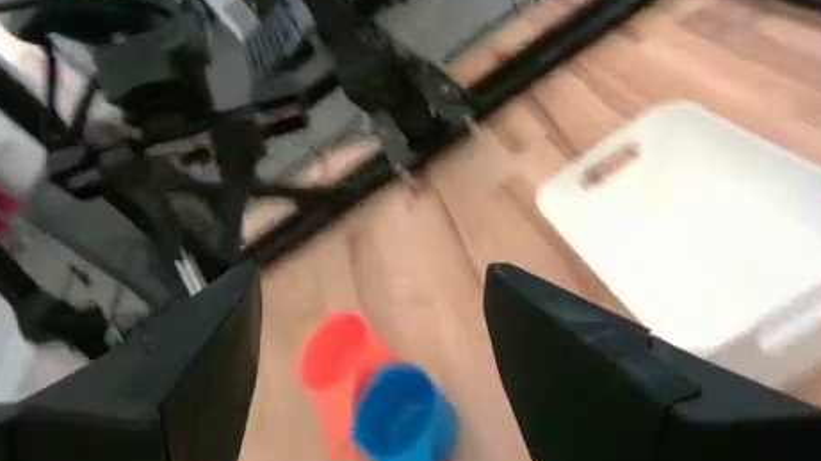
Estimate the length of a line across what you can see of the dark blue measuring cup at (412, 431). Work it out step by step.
True size ≈ 7.7 cm
Opposite edges: (372, 460), (451, 405)
Size in pixels = sqrt((451 - 372)^2 + (460 - 405)^2) = 96 px
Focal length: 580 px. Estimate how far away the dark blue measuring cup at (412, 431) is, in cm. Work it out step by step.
Depth = focal length * true size / size in pixels = 580 * 7.7 / 96 = 46.5 cm
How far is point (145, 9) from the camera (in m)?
0.405
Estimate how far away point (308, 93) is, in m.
1.085
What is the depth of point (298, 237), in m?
0.826
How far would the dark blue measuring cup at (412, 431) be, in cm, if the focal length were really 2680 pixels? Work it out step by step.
Depth = focal length * true size / size in pixels = 2680 * 7.7 / 96 = 215.0 cm
